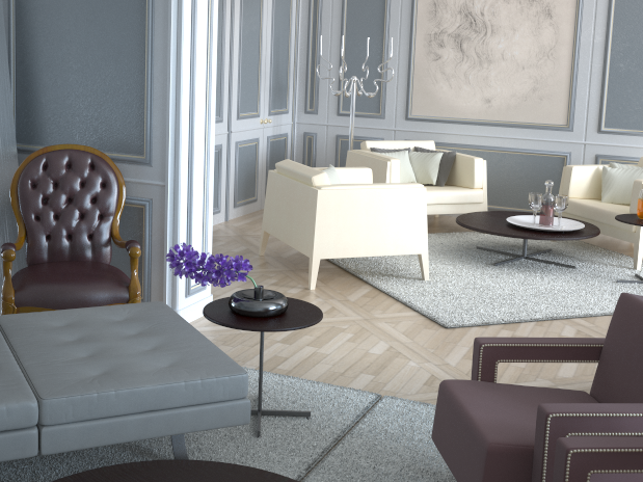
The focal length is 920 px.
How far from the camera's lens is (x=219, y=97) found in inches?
255

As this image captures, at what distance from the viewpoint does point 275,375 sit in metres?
3.68

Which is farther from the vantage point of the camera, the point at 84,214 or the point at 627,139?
the point at 627,139

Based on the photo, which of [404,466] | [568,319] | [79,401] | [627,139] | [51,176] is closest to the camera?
[79,401]

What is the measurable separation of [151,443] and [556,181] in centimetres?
481

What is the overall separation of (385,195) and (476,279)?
75cm

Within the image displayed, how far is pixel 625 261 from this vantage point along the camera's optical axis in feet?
19.8

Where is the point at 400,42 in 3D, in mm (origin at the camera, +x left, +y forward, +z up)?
(-631, 7319, 1590)

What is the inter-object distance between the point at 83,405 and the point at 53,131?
7.19ft

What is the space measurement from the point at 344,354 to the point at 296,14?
4.26m

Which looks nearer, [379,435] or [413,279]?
[379,435]

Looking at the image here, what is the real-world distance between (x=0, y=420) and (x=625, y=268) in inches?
174

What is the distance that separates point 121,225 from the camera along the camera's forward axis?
4.25 meters

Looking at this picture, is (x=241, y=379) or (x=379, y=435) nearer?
(x=241, y=379)

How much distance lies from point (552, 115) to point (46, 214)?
4.29m

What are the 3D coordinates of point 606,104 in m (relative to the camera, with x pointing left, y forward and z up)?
(-2.08, 6.83, 1.00)

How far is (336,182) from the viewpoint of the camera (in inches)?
220

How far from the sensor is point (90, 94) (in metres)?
4.19

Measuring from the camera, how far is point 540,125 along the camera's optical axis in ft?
23.1

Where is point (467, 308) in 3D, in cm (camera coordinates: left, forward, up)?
(-74, 477, -34)

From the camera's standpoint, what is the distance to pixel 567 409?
88.8 inches

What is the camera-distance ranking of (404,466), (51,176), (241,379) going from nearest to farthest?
(241,379) → (404,466) → (51,176)

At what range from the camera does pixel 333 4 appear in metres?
7.47
